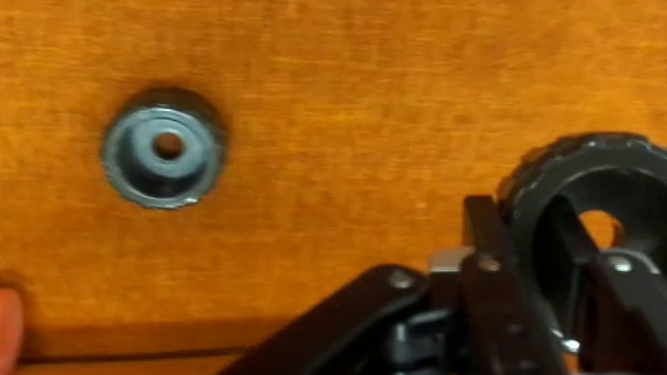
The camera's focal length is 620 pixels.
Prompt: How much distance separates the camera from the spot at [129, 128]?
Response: 31.7 centimeters

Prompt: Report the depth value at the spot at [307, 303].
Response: 37.6 centimeters

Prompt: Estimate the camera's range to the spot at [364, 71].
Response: 32.9 centimeters

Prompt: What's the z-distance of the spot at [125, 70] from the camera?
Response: 32.3 centimeters

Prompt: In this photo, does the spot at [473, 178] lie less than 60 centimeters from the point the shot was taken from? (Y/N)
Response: Y

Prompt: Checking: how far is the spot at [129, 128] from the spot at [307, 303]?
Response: 14.1 centimeters

